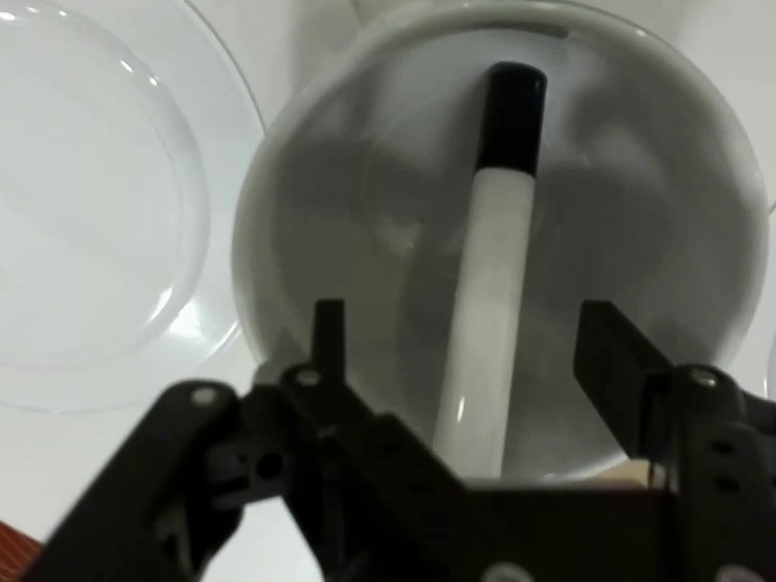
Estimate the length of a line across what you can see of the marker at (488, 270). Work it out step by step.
Real size ≈ 1.7 cm
Opposite edges: (460, 267), (524, 274)
Size in pixels = √((524 - 460)² + (274 - 267)²) = 64 px
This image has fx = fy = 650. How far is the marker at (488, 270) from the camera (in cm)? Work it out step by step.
Distance = focal length × real size / size in pixels = 650 × 1.7 / 64 = 17.3 cm
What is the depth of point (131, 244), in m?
0.244
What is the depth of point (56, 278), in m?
0.251
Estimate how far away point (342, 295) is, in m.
0.214
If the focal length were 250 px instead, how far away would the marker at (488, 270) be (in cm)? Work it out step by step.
Distance = focal length × real size / size in pixels = 250 × 1.7 / 64 = 6.6 cm
